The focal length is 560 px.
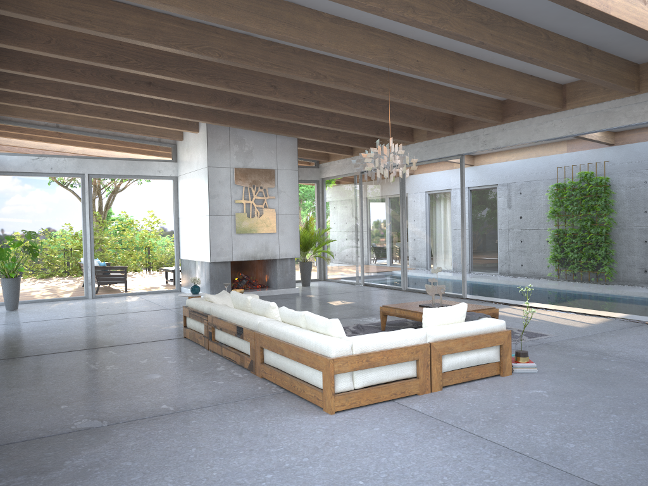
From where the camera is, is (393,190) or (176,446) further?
(393,190)

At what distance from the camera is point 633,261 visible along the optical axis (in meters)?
12.1

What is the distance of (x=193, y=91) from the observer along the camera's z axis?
922cm

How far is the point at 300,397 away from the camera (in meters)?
4.64

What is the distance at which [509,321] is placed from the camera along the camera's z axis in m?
8.05

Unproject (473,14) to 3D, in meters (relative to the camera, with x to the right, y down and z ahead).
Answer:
(1.59, -2.44, 5.98)

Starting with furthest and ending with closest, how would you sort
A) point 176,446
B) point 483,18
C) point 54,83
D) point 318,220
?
point 318,220 > point 54,83 > point 483,18 > point 176,446

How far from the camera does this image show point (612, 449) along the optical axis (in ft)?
11.3

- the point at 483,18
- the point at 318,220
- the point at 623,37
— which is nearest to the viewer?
the point at 483,18

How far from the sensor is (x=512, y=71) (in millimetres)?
8000

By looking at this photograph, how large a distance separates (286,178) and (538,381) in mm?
8076

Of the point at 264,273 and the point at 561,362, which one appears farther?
the point at 264,273

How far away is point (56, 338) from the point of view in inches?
297

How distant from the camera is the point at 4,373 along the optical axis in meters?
5.70

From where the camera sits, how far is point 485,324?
5.06 metres

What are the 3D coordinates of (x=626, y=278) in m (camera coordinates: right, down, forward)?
(6.58, 0.77, 12.23)

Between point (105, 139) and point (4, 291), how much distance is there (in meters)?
3.86

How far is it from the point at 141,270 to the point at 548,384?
9899mm

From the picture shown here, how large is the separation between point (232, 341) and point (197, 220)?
6.35 meters

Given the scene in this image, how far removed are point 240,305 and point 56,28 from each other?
14.1 feet

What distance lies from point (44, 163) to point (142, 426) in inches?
364

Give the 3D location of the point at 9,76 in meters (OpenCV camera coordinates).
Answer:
(-4.98, -2.64, 8.90)

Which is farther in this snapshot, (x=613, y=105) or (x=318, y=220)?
(x=318, y=220)
